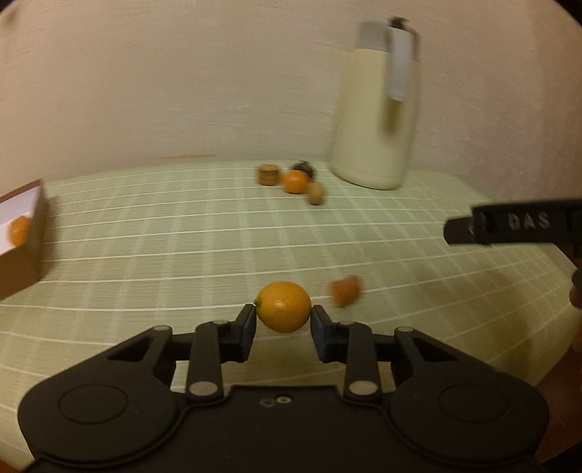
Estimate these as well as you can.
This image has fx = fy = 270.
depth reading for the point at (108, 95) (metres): 0.334
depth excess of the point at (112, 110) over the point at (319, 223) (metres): 0.051
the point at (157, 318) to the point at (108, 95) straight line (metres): 0.402
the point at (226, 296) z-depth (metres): 0.205
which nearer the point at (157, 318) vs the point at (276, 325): point at (276, 325)
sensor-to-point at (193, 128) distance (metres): 0.413
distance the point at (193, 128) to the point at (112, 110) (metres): 0.156
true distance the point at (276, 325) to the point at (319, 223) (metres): 0.178
